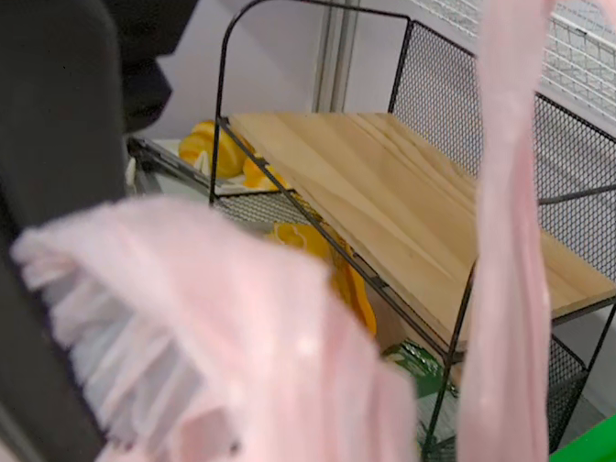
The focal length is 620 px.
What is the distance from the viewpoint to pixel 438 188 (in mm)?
474

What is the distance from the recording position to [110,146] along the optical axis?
0.360 ft

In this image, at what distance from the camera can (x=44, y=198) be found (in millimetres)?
105

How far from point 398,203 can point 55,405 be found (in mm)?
358

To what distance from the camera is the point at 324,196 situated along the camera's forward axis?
43.5cm

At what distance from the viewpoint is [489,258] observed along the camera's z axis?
0.232ft

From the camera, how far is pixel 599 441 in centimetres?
36.1

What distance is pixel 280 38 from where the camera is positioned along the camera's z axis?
85.1 centimetres

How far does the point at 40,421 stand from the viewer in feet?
0.340

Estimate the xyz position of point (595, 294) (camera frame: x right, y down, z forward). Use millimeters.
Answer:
(187, 38, 375)

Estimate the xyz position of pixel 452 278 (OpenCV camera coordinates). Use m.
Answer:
(0.087, 0.026, 0.369)

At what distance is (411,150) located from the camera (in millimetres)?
525

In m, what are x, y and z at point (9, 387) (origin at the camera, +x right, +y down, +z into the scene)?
(-0.038, 0.021, 0.103)

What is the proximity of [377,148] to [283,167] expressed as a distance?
0.090m
